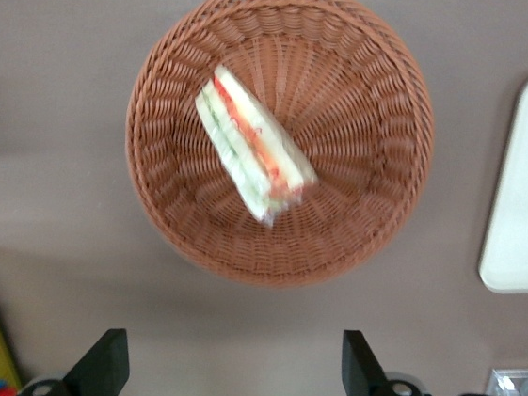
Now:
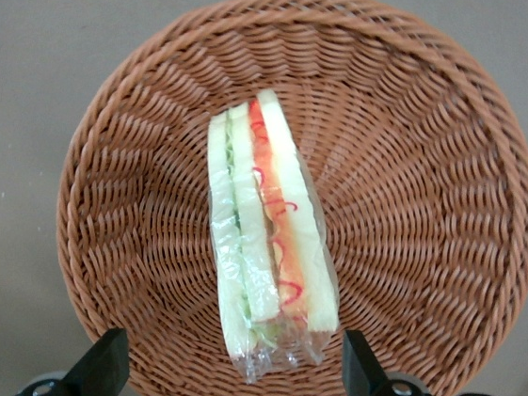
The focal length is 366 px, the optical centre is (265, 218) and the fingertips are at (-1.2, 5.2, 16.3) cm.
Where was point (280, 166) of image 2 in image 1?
[244, 110]
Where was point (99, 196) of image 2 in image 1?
[152, 154]
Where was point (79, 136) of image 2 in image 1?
[129, 121]
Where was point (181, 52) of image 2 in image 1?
[174, 52]
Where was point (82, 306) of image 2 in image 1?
[160, 224]
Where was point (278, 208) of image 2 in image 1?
[252, 134]
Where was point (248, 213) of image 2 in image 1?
[238, 144]
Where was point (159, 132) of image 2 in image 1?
[174, 103]
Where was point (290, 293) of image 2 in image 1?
[273, 174]
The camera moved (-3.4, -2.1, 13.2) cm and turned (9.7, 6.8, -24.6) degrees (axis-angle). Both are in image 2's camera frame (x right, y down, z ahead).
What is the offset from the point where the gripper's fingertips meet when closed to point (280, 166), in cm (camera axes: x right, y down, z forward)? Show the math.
Match in image 1: (244, 110)
Lens distortion: small
With the camera's turn undone = (244, 110) rotated by (-9.7, -6.8, 24.6) degrees = (236, 164)
Parallax in x = 236 - 280 = -44 px
Pixels from centre = 236 - 265 = -29 px
Depth = (focal length * move right - pixels from centre * move ahead) / parallax = (366 * (-3.4) - (-29) * 13.2) / (-44) = (-1244.4 - (-382.8)) / (-44) = -861.6 / (-44) = 19.6 cm
Right of the camera = (x - centre x) * depth / focal length = (280 - 265) * 19.6 / 366 = 0.8 cm
Down from the camera = (y - centre y) * depth / focal length = (166 - 218) * 19.6 / 366 = -2.8 cm
Offset = (right, down, depth) - fingertips = (0.8, -2.8, 19.6) - (-1.2, 5.2, 16.3) = (2.0, -8.0, 3.3) cm
If I closed now, would that point be between the fingertips? no
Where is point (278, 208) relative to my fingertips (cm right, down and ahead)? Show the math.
Match in image 1: (252, 134)
Lens distortion: small
With the camera's turn undone = (252, 134) rotated by (-9.7, -6.8, 24.6) degrees = (233, 188)
Parallax in x = 233 - 278 = -45 px
Pixels from centre = 233 - 265 = -32 px
Depth = (focal length * move right - pixels from centre * move ahead) / parallax = (366 * (-3.4) - (-32) * 13.2) / (-45) = (-1244.4 - (-422.4)) / (-45) = -822 / (-45) = 18.3 cm
Right of the camera = (x - centre x) * depth / focal length = (278 - 265) * 18.3 / 366 = 0.7 cm
Down from the camera = (y - centre y) * depth / focal length = (208 - 218) * 18.3 / 366 = -0.5 cm
Offset = (right, down, depth) - fingertips = (0.7, -0.5, 18.3) - (-1.2, 5.2, 16.3) = (1.9, -5.7, 2.0) cm
If I closed now, would that point be between the fingertips? no
